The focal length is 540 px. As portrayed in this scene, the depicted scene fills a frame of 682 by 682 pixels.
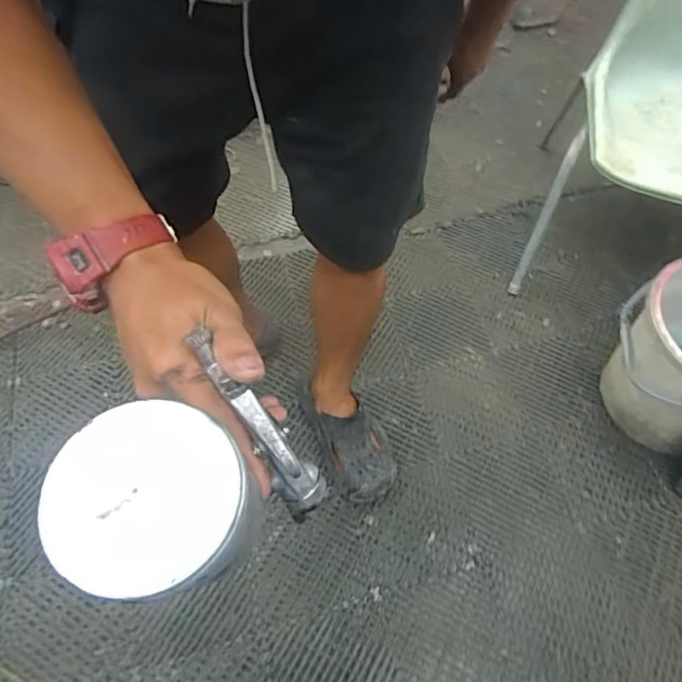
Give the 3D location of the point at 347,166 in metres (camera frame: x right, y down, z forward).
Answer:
(0.011, -0.208, 0.647)

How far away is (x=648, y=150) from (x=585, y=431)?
1.902ft

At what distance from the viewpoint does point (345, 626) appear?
921 mm

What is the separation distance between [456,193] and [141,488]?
1.353m

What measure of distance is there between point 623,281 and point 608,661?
831 mm

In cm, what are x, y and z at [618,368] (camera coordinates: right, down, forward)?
(54.4, 5.4, 102.0)

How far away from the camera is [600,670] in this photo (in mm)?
866

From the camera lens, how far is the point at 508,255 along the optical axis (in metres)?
1.333

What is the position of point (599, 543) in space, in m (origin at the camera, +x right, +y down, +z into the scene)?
(0.480, 0.374, 0.968)

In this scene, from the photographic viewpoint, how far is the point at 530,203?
1419 millimetres

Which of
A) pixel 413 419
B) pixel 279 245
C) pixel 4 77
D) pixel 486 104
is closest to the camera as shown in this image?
pixel 4 77

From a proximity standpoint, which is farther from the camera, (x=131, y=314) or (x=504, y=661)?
(x=504, y=661)

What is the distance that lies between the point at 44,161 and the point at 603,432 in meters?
1.069

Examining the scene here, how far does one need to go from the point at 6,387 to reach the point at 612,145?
1.307m

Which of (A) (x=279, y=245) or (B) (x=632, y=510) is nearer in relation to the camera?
(B) (x=632, y=510)

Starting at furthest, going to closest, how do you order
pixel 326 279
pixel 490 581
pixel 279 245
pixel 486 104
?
pixel 486 104 → pixel 279 245 → pixel 490 581 → pixel 326 279

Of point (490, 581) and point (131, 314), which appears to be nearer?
point (131, 314)

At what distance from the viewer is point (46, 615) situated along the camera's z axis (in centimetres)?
95.0

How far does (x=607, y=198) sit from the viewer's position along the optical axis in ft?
4.643

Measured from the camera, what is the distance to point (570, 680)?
2.832 feet

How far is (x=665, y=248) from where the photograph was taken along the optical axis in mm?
1308

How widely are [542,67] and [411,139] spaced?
5.164 ft

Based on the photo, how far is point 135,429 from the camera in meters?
0.237
